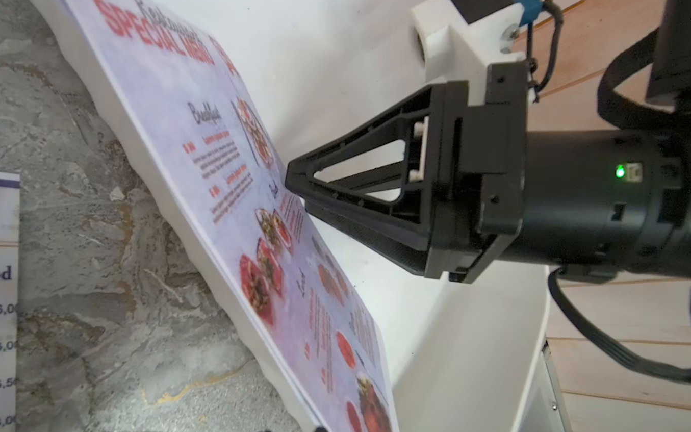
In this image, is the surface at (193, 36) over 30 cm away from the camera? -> No.
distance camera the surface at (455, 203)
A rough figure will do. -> ~16 cm.
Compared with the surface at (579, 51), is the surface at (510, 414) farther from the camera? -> No.
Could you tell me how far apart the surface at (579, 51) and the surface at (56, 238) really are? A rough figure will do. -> ~46 cm.
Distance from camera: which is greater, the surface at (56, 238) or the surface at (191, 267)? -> The surface at (191, 267).
